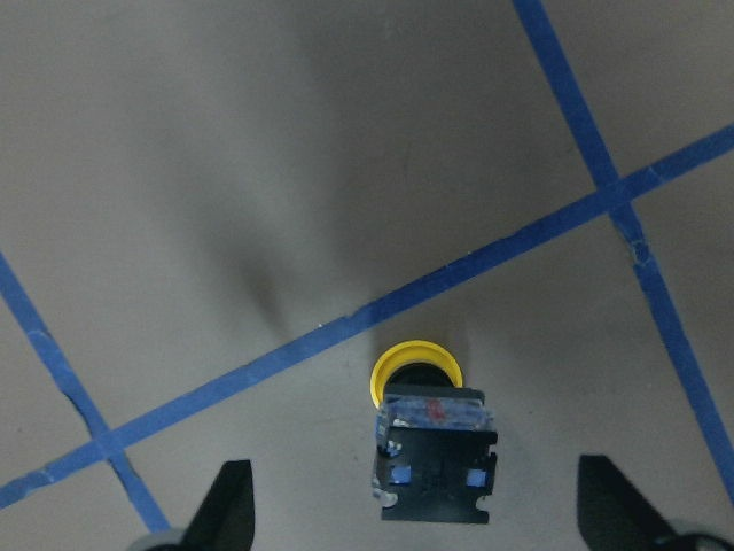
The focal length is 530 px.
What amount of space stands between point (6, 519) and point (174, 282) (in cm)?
13.7

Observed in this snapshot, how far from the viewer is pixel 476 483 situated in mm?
161

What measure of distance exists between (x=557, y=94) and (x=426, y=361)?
0.392ft

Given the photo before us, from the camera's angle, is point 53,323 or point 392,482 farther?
point 53,323

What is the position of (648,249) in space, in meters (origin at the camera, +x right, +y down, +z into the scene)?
(0.115, -0.012, 0.220)

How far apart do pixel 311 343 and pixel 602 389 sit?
0.13 metres

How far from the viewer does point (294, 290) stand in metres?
0.22

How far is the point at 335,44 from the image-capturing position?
0.21 metres

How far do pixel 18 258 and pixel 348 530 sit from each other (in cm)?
18.4

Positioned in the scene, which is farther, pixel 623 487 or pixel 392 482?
pixel 392 482

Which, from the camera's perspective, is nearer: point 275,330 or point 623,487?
point 623,487

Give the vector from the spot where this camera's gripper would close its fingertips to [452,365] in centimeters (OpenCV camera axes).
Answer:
(2.2, -2.0, 6.5)

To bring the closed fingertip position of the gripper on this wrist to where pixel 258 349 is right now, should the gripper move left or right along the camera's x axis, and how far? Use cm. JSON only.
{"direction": "left", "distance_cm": 6.0}

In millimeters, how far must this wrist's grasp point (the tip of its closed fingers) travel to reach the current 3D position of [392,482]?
7

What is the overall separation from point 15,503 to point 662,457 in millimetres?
291

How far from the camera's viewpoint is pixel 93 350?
22.6 centimetres

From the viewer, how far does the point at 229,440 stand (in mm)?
233

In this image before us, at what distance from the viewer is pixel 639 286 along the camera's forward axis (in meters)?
0.22

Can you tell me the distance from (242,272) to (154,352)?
52 mm

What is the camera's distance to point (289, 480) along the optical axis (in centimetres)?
23.7

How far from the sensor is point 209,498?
124 mm

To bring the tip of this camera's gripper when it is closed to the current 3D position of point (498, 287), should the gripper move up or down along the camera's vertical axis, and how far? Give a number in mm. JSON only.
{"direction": "up", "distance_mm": 53}

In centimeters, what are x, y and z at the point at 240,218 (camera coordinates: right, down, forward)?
(-5.3, -2.4, 21.7)

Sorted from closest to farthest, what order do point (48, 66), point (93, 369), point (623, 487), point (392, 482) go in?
point (623, 487)
point (392, 482)
point (48, 66)
point (93, 369)

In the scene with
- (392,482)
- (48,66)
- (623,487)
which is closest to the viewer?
(623,487)

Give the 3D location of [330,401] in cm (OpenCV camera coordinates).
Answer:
(-1.7, 5.4, 23.1)

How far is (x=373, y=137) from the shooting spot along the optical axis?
21.2cm
